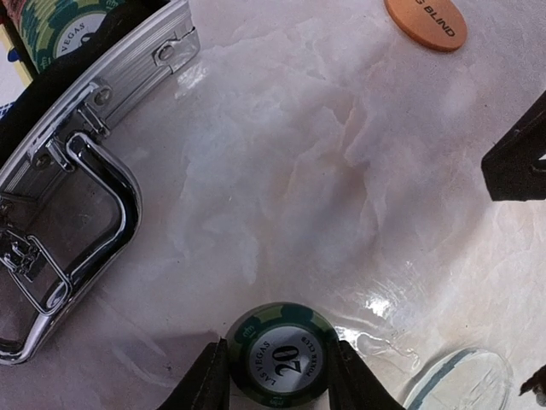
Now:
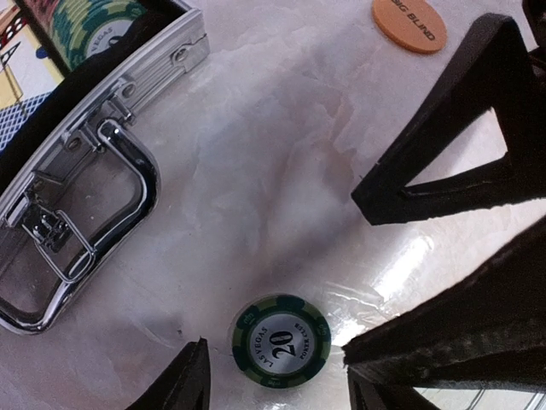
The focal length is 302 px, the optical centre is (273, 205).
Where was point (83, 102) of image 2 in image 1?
[49, 112]
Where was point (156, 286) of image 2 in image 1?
[142, 319]
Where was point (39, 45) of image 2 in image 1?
[12, 47]
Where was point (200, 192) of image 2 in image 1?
[189, 214]
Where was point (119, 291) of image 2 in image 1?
[101, 323]
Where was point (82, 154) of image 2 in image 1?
[53, 171]
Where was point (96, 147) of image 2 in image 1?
[65, 165]
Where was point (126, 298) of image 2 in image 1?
[110, 330]
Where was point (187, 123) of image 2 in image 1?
[173, 132]
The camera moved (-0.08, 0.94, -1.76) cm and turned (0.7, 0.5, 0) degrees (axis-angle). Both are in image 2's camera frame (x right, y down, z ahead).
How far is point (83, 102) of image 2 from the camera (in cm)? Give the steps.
Same point in image 1: (49, 112)
Lens distortion: too large to triangulate
Depth ~ 8.7 cm
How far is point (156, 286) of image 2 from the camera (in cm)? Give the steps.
Same point in image 1: (142, 319)
Lens distortion: too large to triangulate
Depth ~ 11.3 cm
